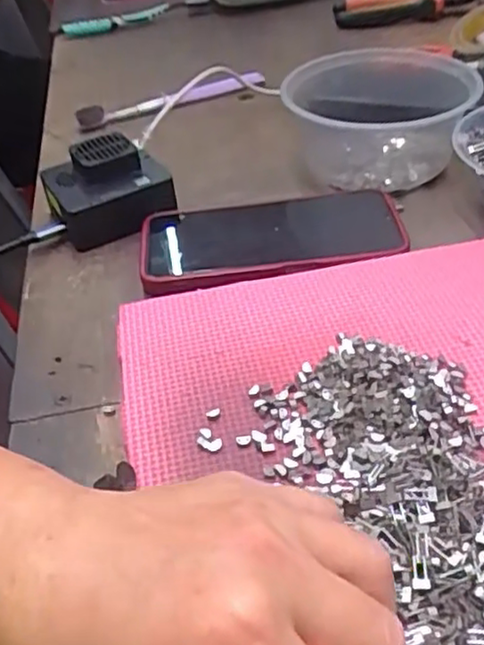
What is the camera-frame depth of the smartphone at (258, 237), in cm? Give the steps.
Edge pixels: (140, 258), (397, 212)
Physical span across the line of sight ≈ 17.1 cm
Apparent span = √((397 − 140)² + (258 − 212)²) = 261 px
Focal length ≈ 680 px
Distance from the camera = focal length × physical span / apparent span = 680 × 17.1 / 261 = 44.6 cm
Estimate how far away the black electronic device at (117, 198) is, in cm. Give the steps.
Edge pixels: (53, 216), (159, 163)
Physical span across the line of sight ≈ 8.4 cm
Apparent span = √((159 − 53)² + (216 − 163)²) = 119 px
Distance from the camera = focal length × physical span / apparent span = 680 × 8.4 / 119 = 48.0 cm
